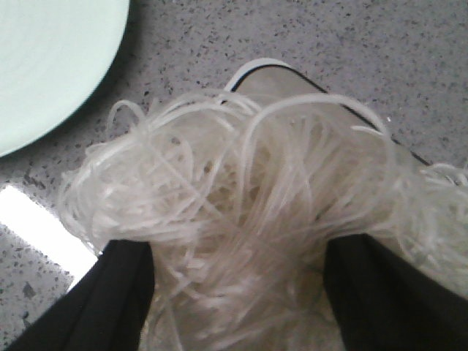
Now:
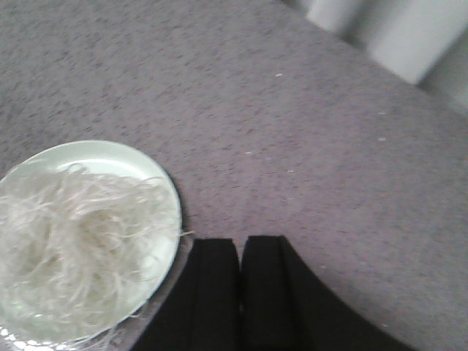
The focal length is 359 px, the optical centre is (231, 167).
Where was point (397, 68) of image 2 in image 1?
out of view
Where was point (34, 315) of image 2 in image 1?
out of view
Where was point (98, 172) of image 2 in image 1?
out of view
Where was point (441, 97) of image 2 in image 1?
out of view
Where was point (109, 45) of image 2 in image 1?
out of view
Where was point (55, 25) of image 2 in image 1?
out of view
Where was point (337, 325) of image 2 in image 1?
on the gripper
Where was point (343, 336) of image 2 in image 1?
on the gripper
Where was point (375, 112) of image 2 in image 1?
out of view
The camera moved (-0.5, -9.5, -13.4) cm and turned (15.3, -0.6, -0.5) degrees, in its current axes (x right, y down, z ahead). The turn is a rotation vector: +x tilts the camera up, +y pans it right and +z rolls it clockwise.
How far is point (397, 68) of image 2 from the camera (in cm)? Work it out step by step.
In image 1: out of view, so can't triangulate
Depth by eye ≈ 45.9 cm
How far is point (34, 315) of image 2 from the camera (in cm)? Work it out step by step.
In image 1: out of view, so can't triangulate
Depth by eye ≈ 31.0 cm
